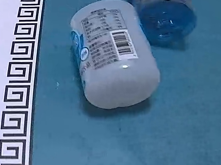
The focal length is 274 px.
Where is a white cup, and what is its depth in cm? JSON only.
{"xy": [113, 53], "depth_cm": 18.5}
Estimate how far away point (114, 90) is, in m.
0.198
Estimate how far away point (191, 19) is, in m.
0.234
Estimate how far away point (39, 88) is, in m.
0.231
